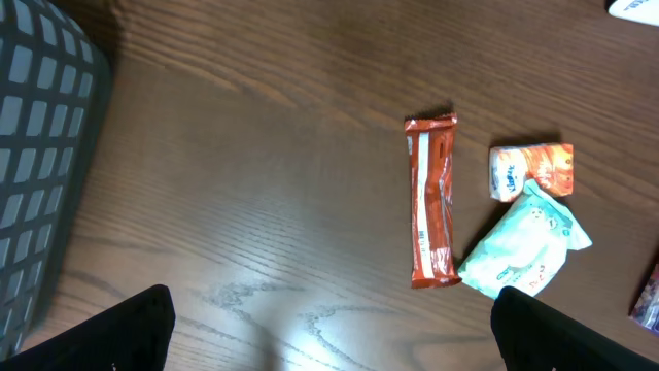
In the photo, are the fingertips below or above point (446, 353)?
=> above
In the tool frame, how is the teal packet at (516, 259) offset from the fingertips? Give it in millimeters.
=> 182mm right, 136mm down, 192mm forward
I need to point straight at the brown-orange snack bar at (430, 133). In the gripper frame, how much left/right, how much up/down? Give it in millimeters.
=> 100mm right, 28mm down
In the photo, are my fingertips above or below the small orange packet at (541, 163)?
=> below
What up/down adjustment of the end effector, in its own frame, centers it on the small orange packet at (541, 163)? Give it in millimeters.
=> 51mm down
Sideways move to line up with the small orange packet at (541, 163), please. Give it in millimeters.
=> 206mm right
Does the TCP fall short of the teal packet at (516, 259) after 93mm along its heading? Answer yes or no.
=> yes
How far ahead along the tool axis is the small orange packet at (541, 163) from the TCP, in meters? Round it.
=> approximately 0.23m
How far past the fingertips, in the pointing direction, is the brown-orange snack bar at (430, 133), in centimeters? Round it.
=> approximately 25cm
